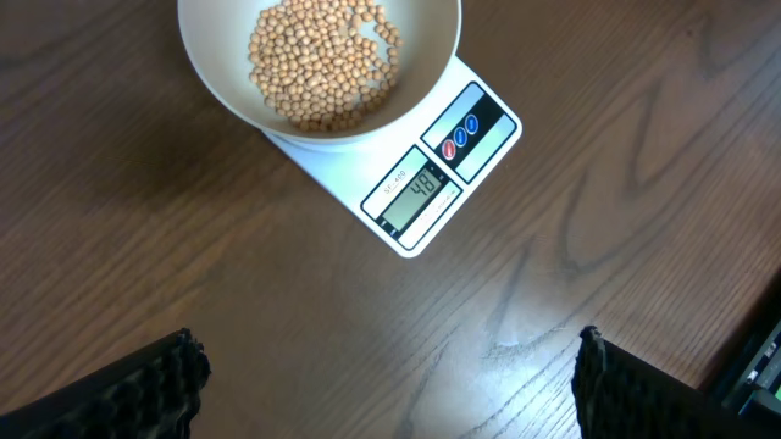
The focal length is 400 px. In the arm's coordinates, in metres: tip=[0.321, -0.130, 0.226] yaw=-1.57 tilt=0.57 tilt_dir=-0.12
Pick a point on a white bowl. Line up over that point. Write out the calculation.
White bowl: at (217, 23)
Going straight down, the gripper lands at: (369, 292)
Offset right in the image ~ -0.103 m
Offset up in the image ~ 0.176 m
Image right, in the arm's axes = (cos(yaw), sin(yaw)) = (cos(-1.57), sin(-1.57)) = (0.001, -1.000)
Image up, in the arm's axes = (-sin(yaw), cos(yaw)) = (1.000, 0.001)
Move = offset right * image right + offset up * image up = -0.103 * (0.001, -1.000) + 0.176 * (1.000, 0.001) = (0.176, 0.103) m
Goal = tip + move = (0.321, -0.130) + (0.176, 0.103) = (0.497, -0.027) m
Length of the move = sqrt(0.176**2 + 0.103**2) = 0.204 m
Lined up already (within 0.02 m)? 0.204 >= 0.02, so no
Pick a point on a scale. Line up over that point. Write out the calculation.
Scale: at (405, 181)
Going straight down, the gripper lands at: (369, 292)
Offset right in the image ~ 0.027 m
Offset up in the image ~ 0.089 m
Image right, in the arm's axes = (cos(yaw), sin(yaw)) = (cos(-1.57), sin(-1.57)) = (0.001, -1.000)
Image up, in the arm's axes = (-sin(yaw), cos(yaw)) = (1.000, 0.001)
Move = offset right * image right + offset up * image up = 0.027 * (0.001, -1.000) + 0.089 * (1.000, 0.001) = (0.089, -0.027) m
Goal = tip + move = (0.321, -0.130) + (0.089, -0.027) = (0.410, -0.157) m
Length of the move = sqrt(0.089**2 + (-0.027)**2) = 0.093 m
Lined up already (within 0.02 m)? 0.093 >= 0.02, so no
